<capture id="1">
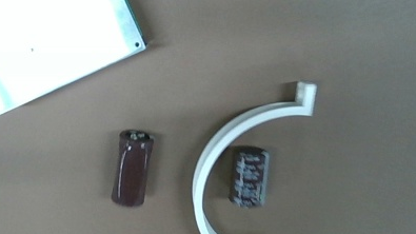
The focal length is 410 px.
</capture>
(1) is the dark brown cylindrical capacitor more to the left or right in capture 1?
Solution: left
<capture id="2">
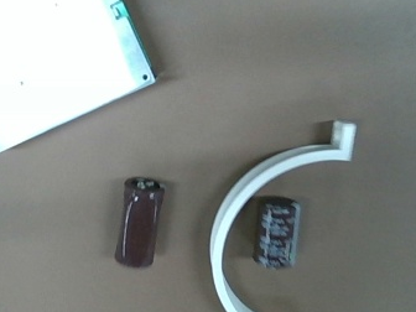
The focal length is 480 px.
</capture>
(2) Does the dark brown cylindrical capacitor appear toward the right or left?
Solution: left
